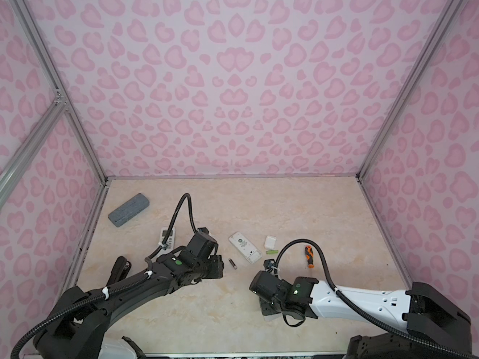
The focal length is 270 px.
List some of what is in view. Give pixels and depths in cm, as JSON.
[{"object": "grey rectangular sponge block", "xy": [128, 209], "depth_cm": 107.4}]
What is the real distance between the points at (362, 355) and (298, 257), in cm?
39.0
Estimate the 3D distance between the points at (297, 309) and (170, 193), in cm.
75.7
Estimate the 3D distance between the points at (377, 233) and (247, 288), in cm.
55.5
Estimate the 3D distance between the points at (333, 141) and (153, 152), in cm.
75.5
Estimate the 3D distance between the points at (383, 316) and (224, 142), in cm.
83.4
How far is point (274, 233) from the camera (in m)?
1.04
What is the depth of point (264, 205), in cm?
112.7
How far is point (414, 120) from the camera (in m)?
0.95
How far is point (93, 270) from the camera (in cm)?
94.4
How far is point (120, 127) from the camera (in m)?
1.06
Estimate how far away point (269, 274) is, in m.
0.66
